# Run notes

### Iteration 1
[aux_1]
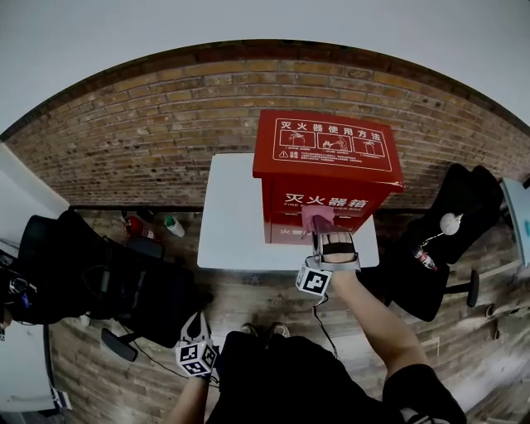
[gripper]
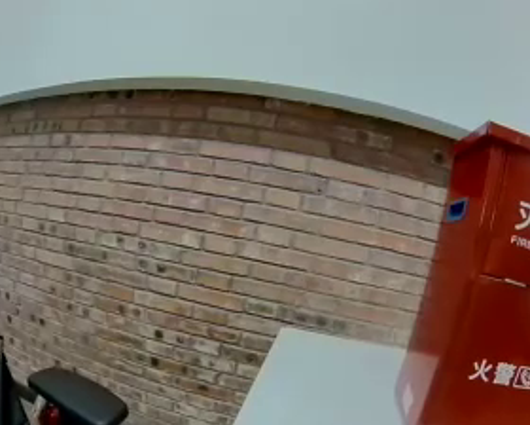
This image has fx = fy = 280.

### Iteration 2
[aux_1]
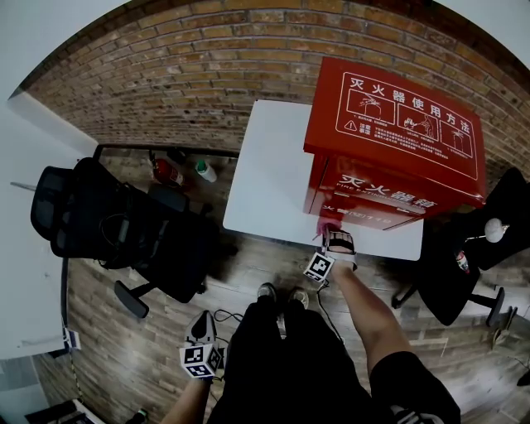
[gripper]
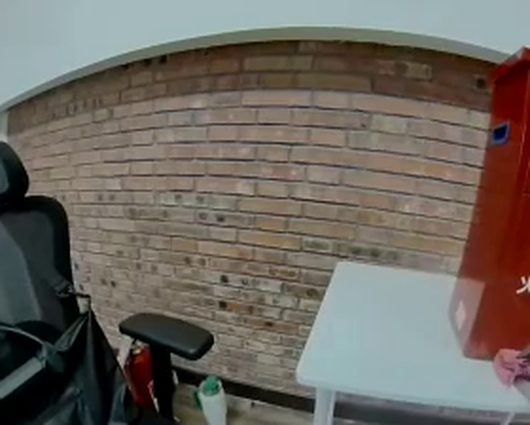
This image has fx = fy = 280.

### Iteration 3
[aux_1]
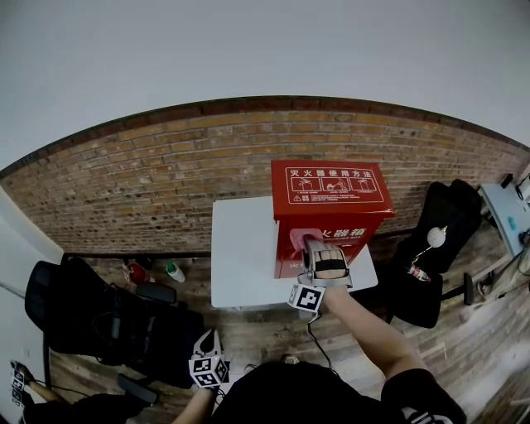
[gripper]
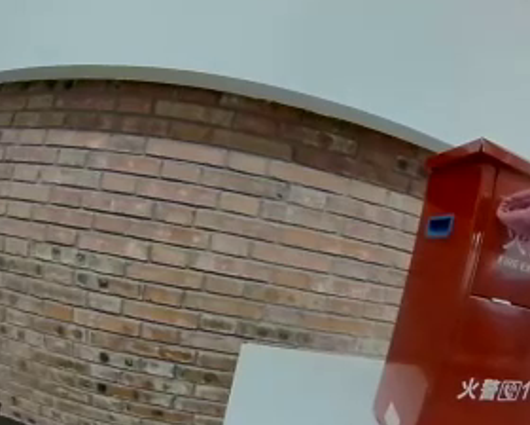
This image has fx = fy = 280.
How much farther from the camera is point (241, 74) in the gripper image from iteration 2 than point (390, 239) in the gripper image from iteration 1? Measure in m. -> 0.177 meters
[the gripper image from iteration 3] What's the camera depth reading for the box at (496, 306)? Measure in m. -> 0.313 meters
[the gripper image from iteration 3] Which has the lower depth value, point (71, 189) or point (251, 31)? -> point (251, 31)
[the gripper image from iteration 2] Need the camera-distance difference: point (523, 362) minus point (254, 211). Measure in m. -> -0.757 meters
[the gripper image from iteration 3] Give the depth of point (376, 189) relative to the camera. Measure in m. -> 0.838 meters
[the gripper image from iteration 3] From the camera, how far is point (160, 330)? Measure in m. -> 0.825 meters
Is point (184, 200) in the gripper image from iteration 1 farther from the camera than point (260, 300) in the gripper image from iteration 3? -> yes
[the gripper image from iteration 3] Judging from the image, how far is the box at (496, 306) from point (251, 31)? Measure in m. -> 0.831 meters
